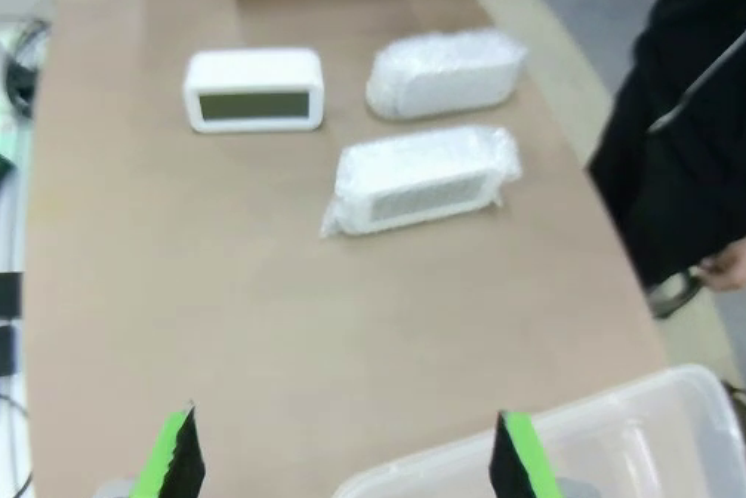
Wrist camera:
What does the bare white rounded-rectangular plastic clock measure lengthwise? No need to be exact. 13 cm
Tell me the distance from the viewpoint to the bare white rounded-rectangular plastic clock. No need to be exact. 48 cm
